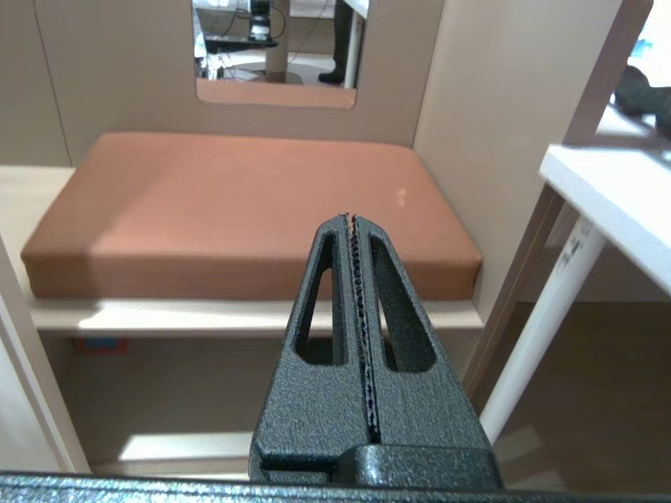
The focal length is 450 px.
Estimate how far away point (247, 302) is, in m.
0.69
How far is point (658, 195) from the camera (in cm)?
44.3
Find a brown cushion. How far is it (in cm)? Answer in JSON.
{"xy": [186, 215], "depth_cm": 71.1}
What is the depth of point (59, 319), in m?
0.64
